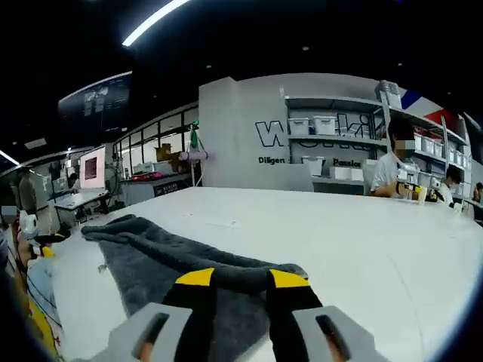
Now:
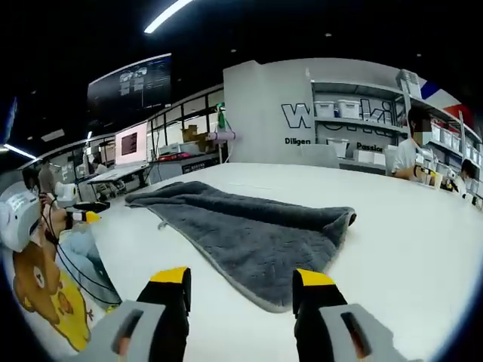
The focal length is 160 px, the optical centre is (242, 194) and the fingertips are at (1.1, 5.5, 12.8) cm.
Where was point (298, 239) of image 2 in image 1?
[223, 308]
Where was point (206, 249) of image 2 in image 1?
[129, 307]
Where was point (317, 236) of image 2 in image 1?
[250, 304]
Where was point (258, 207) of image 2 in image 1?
[187, 261]
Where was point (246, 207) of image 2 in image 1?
[175, 258]
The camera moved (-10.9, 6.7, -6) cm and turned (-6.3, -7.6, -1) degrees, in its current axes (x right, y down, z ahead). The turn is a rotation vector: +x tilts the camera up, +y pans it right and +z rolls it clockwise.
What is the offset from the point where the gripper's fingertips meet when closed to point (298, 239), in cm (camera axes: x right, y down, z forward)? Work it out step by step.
Same point in image 1: (223, 308)
Lens distortion: too large to triangulate
Depth ≈ 28.1 cm
Right of the camera ≈ 10.5 cm
Down from the camera ≈ 8.5 cm
Offset = (right, down, depth) - fingertips = (10.5, 8.5, 28.1) - (1.1, 5.5, 12.8) = (9.4, 3.0, 15.3) cm
If I closed now, would that point be between the fingertips? no
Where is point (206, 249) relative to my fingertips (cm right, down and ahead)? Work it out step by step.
Same point in image 1: (129, 307)
Lens distortion: too large to triangulate
Depth ≈ 27.4 cm
Right of the camera ≈ -6.6 cm
Down from the camera ≈ 10.0 cm
Offset = (right, down, depth) - fingertips = (-6.6, 10.0, 27.4) - (1.1, 5.5, 12.8) = (-7.7, 4.5, 14.6) cm
If I closed now, would that point be between the fingertips? no
